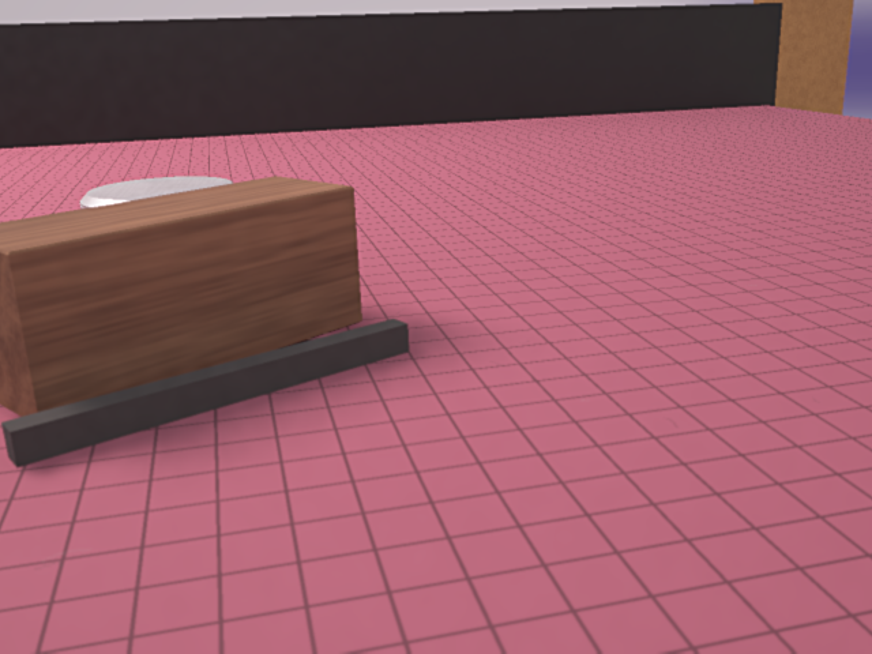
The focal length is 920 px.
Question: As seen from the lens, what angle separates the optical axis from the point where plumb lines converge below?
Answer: 72°

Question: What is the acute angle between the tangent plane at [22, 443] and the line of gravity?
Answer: 0°

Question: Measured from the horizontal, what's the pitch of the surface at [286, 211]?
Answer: 90°

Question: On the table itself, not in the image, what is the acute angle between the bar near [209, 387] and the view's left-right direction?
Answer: 38°

